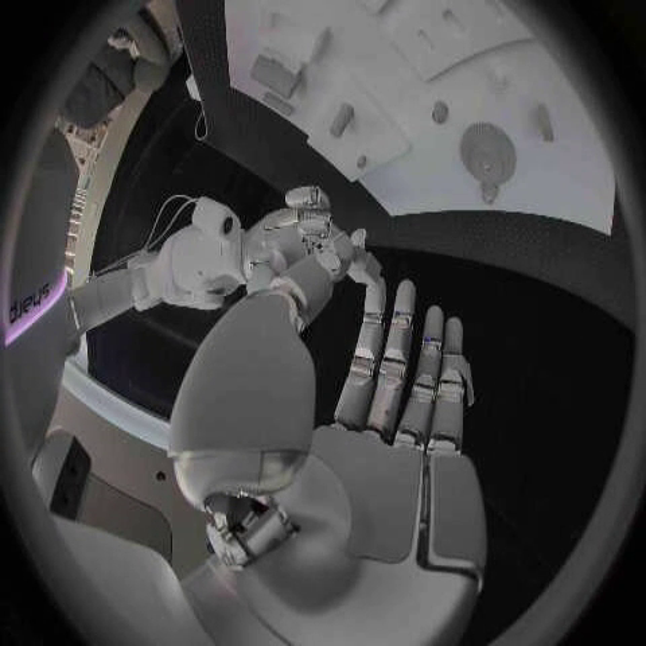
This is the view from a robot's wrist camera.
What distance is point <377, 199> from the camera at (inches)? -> 14.2 in
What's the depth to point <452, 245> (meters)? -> 0.319 m
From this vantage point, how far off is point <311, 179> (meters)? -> 0.430 m
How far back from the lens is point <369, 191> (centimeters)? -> 35.6 cm
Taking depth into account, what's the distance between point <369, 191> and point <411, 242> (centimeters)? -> 17.0 cm
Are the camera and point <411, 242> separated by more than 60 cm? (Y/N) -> N
